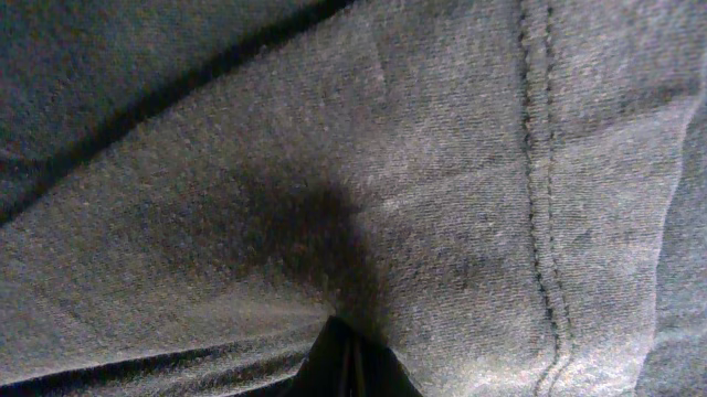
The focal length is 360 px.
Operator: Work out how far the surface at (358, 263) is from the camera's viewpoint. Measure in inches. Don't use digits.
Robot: Three inches
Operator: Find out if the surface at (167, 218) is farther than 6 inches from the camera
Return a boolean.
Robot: False
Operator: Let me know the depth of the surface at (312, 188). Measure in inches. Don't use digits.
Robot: Three inches
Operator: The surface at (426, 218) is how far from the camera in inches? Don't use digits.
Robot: Three inches
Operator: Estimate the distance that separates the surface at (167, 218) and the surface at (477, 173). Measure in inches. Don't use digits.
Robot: Three inches
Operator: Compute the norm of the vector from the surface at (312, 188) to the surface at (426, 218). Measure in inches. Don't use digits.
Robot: One inch
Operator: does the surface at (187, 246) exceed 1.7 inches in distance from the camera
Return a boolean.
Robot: True
